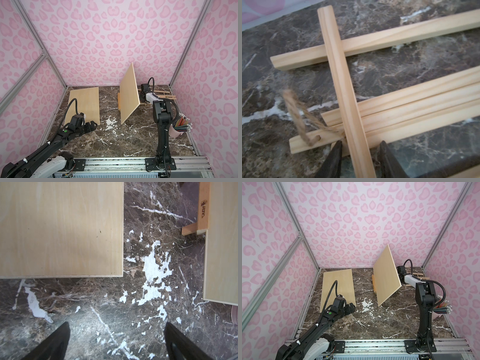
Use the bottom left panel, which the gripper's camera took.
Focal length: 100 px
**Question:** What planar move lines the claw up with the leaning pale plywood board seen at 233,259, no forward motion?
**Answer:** right: 22.3 cm, up: 2.0 cm

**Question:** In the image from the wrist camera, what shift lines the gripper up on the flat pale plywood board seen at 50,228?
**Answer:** left: 8.6 cm, up: 7.6 cm

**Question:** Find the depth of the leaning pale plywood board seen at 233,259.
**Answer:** around 19.1 cm

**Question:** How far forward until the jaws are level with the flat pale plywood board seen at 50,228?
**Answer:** around 7.6 cm

